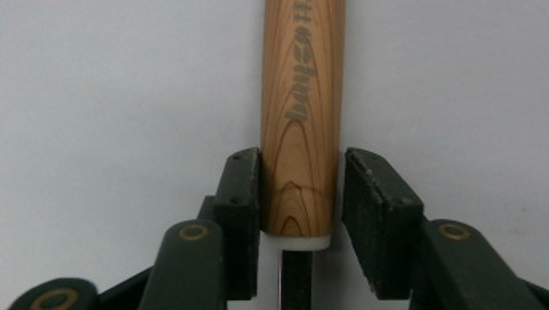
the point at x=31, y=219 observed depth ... 13.2 centimeters
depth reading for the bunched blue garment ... not in this picture
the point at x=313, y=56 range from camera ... 8.5 centimeters
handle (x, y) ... x=302, y=95
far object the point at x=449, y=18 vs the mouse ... no mouse visible
